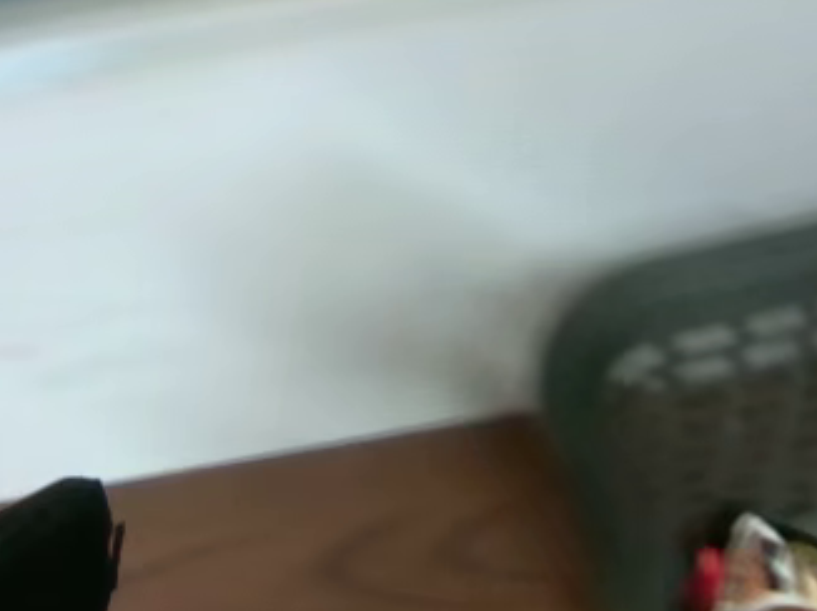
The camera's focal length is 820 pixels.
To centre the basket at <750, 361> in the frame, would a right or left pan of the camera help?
right

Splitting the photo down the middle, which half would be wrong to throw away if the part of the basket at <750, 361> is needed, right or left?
right

